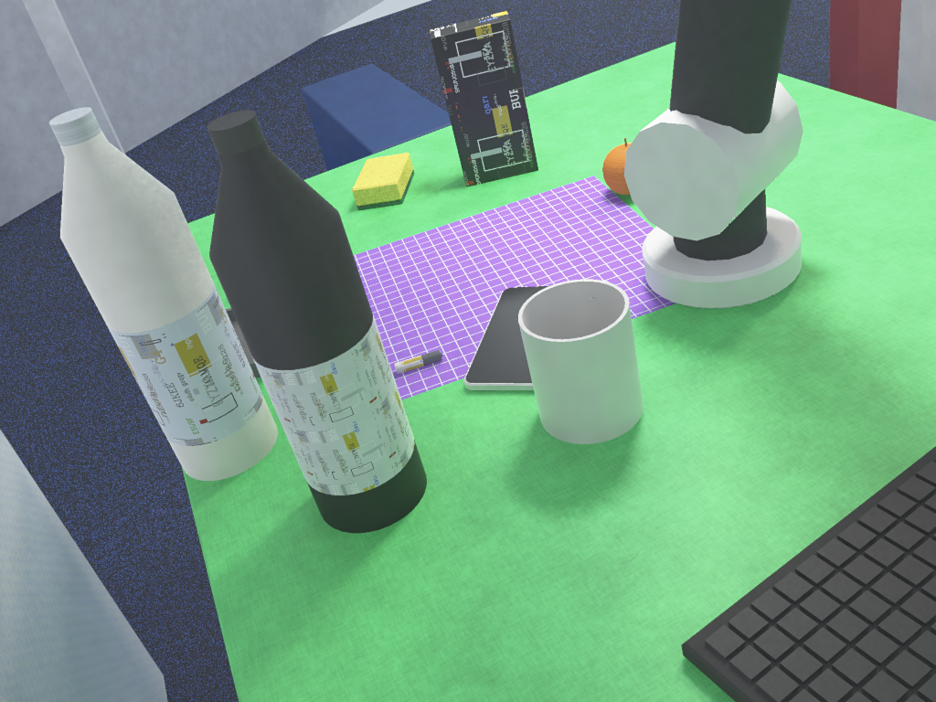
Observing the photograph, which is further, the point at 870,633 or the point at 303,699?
the point at 303,699

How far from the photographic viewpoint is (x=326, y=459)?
64.2 cm

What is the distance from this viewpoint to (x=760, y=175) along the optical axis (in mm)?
758

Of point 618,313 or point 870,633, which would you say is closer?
point 870,633

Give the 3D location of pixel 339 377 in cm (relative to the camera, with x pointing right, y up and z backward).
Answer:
(-8.6, -1.8, -60.6)

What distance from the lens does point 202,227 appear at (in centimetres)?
123.7

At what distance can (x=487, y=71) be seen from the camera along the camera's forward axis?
3.519ft

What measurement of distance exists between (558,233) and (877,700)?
62.2 centimetres

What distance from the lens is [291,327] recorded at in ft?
1.896

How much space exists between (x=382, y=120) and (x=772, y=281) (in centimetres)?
168.4

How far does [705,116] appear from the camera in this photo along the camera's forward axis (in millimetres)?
739

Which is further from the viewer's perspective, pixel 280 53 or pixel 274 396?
pixel 280 53

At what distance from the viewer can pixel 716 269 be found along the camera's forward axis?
0.807m

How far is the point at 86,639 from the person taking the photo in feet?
4.191

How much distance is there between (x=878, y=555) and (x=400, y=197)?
75.8 centimetres

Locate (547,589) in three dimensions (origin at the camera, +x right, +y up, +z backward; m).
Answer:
(0.053, -0.158, -0.601)

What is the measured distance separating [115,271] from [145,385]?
0.355ft
